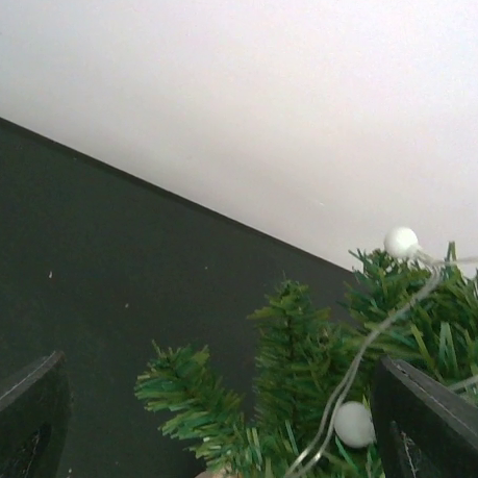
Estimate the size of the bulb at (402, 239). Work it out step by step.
True span ≈ 1.4 cm
Opposite edges: (402, 227), (402, 257)
Span in the image = 257 − 227 = 30 px
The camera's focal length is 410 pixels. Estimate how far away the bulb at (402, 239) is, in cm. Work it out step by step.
Depth = focal length × true span / span in the image = 410 × 1.4 / 30 = 19.1 cm
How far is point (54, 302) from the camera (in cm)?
40.9
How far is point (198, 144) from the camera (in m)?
0.554
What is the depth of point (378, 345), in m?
0.168
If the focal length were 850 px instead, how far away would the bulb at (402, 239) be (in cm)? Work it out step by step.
Depth = focal length × true span / span in the image = 850 × 1.4 / 30 = 39.7 cm
